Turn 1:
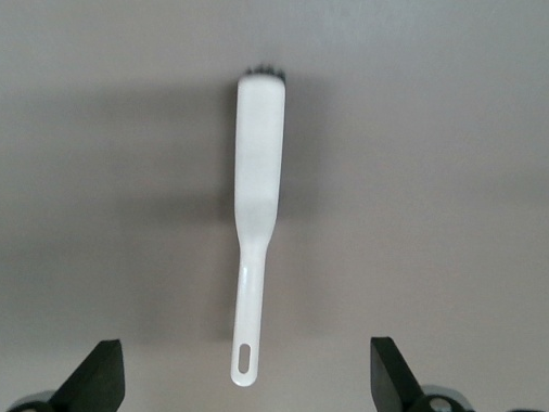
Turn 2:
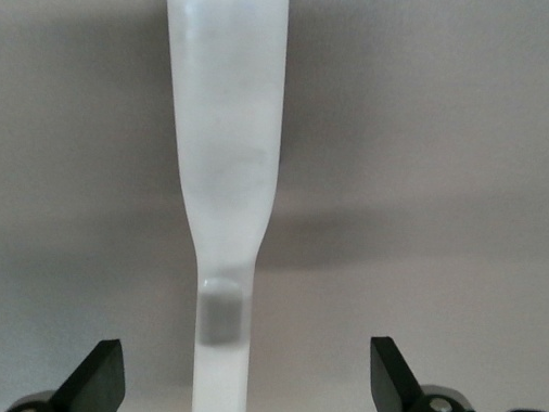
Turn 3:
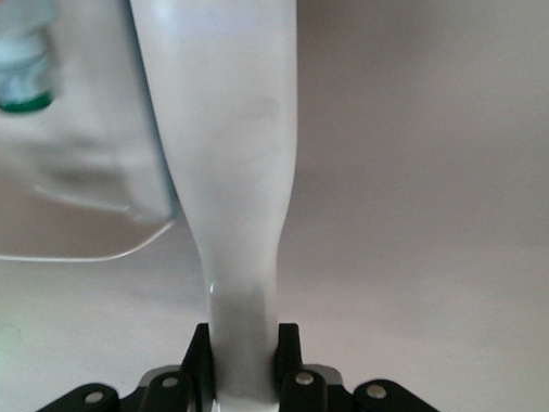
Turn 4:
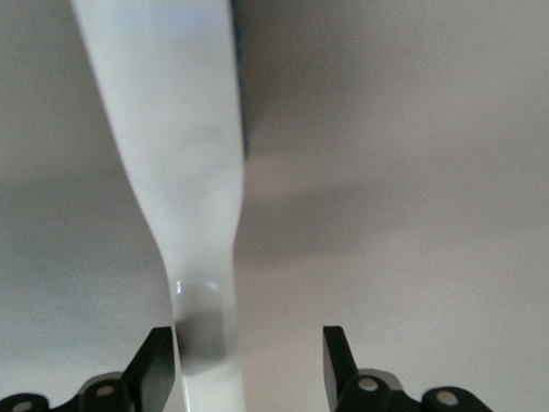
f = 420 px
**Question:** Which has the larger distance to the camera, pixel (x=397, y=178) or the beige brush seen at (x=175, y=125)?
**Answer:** Pixel (x=397, y=178).

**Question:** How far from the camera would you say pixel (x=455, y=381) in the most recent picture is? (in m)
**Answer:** 0.279 metres.

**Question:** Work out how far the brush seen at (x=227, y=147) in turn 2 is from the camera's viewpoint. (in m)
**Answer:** 0.156 metres.

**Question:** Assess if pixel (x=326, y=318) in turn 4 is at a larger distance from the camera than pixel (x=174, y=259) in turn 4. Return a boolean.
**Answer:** True

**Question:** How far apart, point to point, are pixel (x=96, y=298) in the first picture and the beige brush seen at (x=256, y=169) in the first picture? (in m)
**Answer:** 0.245 metres.

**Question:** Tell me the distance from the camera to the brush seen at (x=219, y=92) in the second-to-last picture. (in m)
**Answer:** 0.123 metres.

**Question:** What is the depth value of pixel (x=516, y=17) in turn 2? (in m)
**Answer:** 0.171 metres.

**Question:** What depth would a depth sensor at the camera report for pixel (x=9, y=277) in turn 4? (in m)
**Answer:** 0.230 metres.

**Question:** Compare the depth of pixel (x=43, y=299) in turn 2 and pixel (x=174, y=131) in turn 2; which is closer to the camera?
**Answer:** Pixel (x=174, y=131) in turn 2.

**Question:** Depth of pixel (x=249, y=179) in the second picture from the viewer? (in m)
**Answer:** 0.164 metres.

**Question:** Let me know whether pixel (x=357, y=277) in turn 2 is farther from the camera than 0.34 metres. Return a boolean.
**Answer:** False

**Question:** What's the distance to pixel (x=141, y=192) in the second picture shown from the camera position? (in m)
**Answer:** 0.217 metres.

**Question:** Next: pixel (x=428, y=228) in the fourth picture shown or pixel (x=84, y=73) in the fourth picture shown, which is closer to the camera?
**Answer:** Pixel (x=84, y=73) in the fourth picture shown.

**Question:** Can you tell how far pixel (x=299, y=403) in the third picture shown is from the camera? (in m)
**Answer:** 0.107 metres.

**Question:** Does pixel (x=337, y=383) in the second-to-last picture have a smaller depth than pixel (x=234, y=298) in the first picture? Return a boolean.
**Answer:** True

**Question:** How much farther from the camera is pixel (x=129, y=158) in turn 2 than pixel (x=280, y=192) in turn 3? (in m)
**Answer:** 0.068 metres.

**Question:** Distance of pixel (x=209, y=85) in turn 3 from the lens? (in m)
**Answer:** 0.122 metres.

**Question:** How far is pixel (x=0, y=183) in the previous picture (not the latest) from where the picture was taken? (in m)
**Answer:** 0.245 metres.

